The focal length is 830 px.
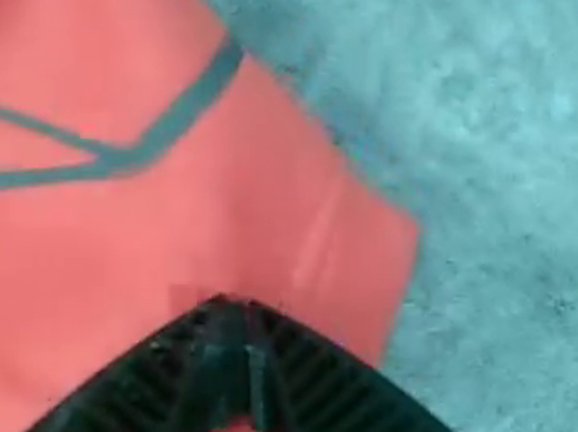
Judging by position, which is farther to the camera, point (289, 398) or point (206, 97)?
point (206, 97)

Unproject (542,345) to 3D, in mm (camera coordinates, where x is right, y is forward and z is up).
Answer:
(52, 168, -26)

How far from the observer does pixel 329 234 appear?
0.143 meters

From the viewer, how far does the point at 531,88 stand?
152 millimetres

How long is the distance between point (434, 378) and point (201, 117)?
74 mm

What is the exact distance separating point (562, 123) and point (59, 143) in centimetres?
9.1

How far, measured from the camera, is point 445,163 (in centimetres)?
15.5

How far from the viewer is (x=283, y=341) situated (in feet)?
0.410

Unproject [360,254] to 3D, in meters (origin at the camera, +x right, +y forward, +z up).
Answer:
(0.013, 0.145, -0.007)

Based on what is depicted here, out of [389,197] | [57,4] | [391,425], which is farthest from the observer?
[389,197]

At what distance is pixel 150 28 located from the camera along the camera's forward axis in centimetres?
13.1

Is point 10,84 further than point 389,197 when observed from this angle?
No

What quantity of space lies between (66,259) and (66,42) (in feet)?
0.118

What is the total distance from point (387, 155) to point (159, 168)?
4.4 centimetres

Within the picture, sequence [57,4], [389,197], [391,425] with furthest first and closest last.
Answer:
1. [389,197]
2. [57,4]
3. [391,425]

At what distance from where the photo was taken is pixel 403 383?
0.168 m

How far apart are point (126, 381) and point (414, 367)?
73mm

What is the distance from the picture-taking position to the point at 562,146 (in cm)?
15.6

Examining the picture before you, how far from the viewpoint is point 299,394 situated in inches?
4.39

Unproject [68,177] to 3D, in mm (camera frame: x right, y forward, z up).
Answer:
(-36, 137, 6)

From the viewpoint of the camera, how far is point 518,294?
0.539 feet

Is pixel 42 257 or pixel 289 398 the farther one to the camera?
pixel 42 257

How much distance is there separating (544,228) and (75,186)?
88 mm
